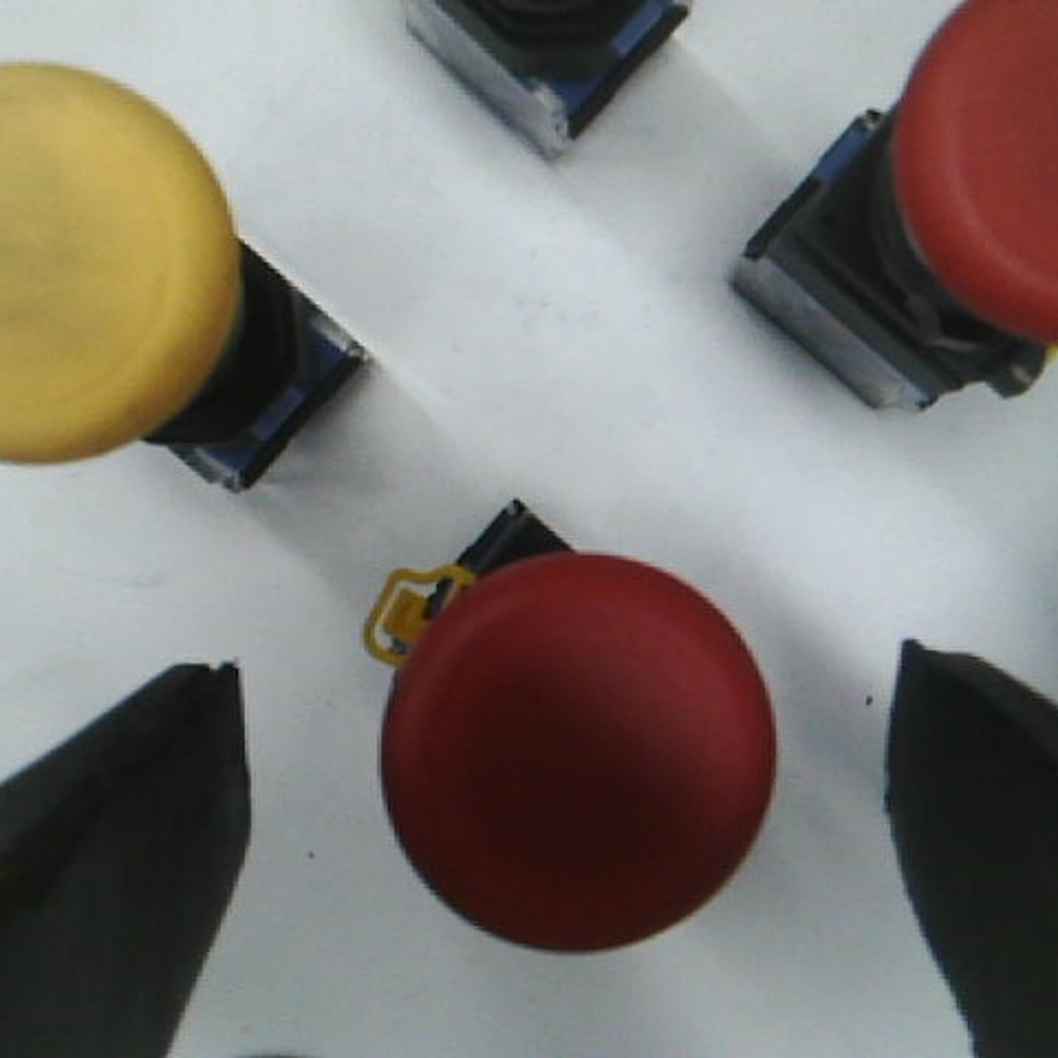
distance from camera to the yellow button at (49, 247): 10.3 centimetres.
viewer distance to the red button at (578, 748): 10.4 centimetres.
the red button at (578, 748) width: 3.7 centimetres.
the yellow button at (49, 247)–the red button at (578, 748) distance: 6.9 centimetres.
